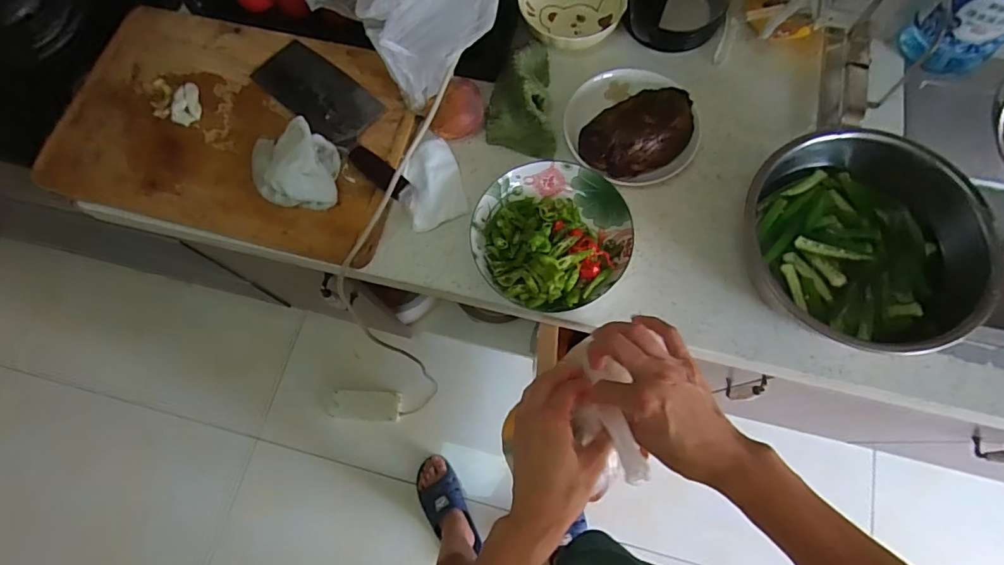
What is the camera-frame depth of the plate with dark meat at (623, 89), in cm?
66.7
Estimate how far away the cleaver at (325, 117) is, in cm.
67.8
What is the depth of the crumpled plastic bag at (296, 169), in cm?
63.1
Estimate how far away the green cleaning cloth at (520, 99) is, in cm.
69.5
